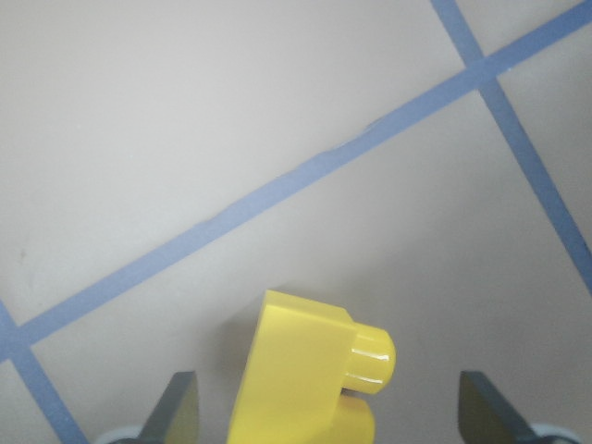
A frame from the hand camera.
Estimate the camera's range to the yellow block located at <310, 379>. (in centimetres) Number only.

17

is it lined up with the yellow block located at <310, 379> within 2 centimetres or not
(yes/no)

yes

